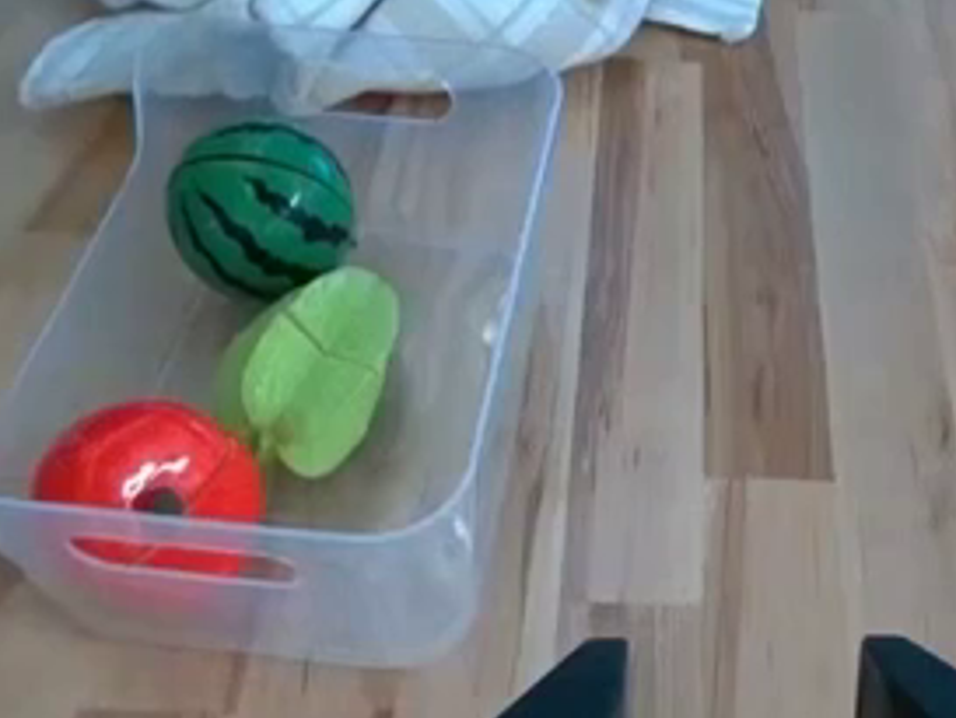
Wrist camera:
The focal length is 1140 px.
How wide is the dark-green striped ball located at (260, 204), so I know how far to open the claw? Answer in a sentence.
A gripper closing on the dark-green striped ball located at (260, 204) needs an opening of about 0.057 m.
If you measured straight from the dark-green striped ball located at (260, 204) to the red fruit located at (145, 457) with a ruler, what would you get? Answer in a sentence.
The Euclidean distance from the dark-green striped ball located at (260, 204) to the red fruit located at (145, 457) measures 0.103 m.
